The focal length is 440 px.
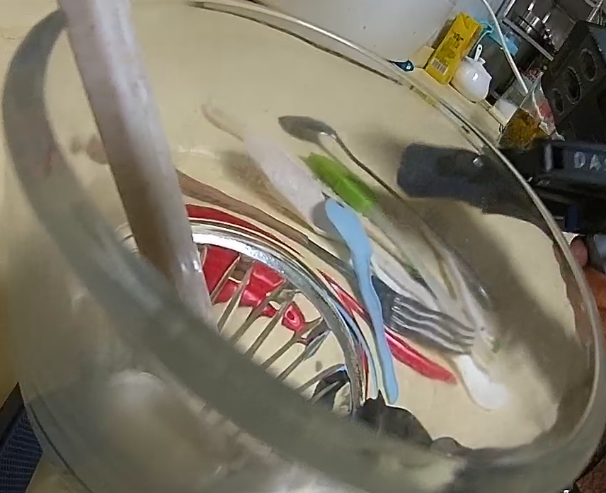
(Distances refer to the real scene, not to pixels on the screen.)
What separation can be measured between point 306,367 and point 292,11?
1.370ft

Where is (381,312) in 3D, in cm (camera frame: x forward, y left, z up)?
(18.3, -3.5, -2.7)

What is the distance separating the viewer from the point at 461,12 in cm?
62.0

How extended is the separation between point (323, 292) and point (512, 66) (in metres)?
0.576

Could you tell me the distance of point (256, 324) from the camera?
15.6 centimetres

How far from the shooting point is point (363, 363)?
0.164 m

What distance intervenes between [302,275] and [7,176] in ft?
0.413

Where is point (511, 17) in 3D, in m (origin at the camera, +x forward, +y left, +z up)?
(0.787, -0.495, 0.490)

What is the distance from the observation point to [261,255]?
0.576 ft

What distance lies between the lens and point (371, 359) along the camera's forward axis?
0.548 ft

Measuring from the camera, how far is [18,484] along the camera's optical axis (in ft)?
0.235

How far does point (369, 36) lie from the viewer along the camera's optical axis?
44.0 cm

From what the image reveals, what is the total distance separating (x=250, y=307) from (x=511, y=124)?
511mm

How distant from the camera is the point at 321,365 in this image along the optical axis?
157mm

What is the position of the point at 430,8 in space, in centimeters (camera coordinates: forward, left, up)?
(43.4, -16.4, 26.7)

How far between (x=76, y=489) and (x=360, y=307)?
5.01 inches

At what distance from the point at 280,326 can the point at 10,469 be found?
108mm

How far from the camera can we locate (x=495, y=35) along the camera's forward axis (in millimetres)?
728
